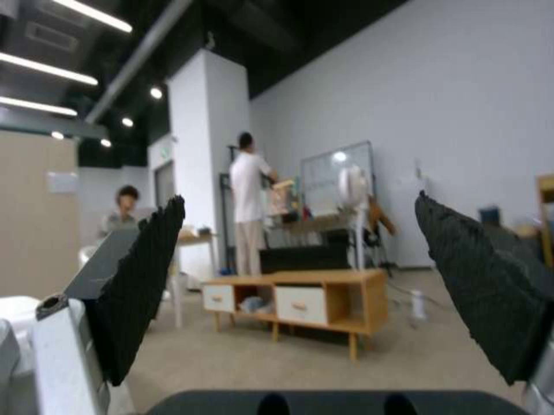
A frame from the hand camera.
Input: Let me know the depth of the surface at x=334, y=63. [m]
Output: 5.18
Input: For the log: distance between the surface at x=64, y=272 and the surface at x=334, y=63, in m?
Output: 4.79
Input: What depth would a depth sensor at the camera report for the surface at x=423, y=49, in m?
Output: 4.19
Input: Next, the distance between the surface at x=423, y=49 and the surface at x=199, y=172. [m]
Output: 3.81
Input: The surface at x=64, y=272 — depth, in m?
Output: 3.32
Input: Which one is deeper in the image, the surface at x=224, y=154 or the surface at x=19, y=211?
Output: surface at x=224, y=154
